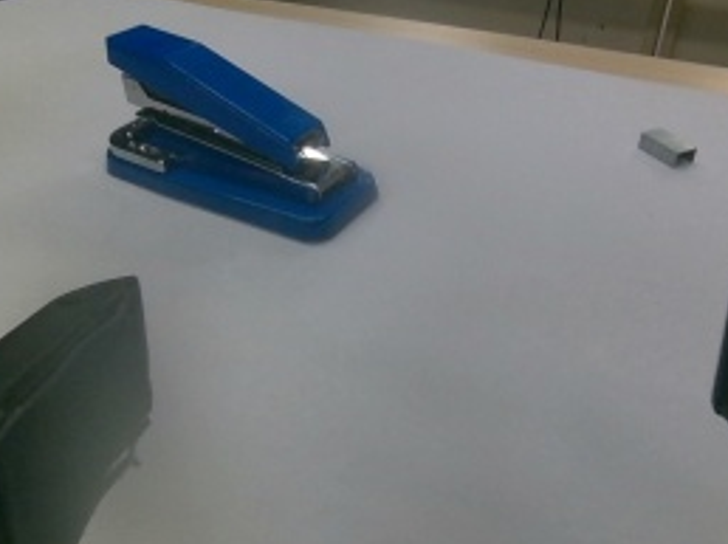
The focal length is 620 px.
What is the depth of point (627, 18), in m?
1.353
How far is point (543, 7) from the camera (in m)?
1.370
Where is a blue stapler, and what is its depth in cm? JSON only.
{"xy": [218, 145], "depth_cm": 27.0}
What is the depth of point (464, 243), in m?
0.247
